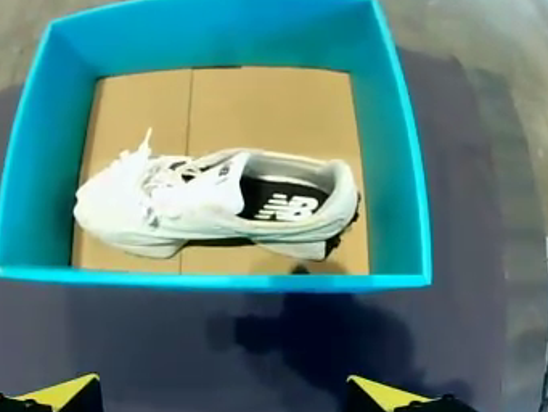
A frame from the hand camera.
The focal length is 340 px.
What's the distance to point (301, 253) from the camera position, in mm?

360 millimetres

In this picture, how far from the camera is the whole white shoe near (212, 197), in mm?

259 millimetres

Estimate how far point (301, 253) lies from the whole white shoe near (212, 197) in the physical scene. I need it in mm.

139 millimetres

